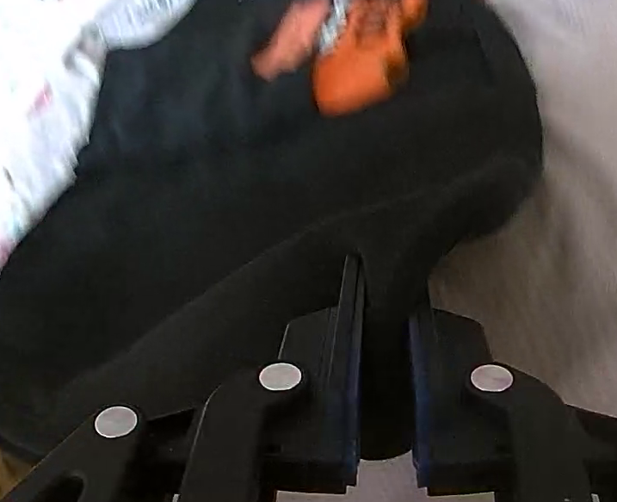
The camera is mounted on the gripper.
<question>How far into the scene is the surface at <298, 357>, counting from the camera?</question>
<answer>9.1 centimeters</answer>
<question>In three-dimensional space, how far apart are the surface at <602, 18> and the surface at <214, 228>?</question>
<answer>23.6 centimeters</answer>
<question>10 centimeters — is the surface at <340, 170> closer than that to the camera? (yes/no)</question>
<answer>no</answer>
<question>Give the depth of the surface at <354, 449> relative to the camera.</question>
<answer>7.2 centimeters</answer>
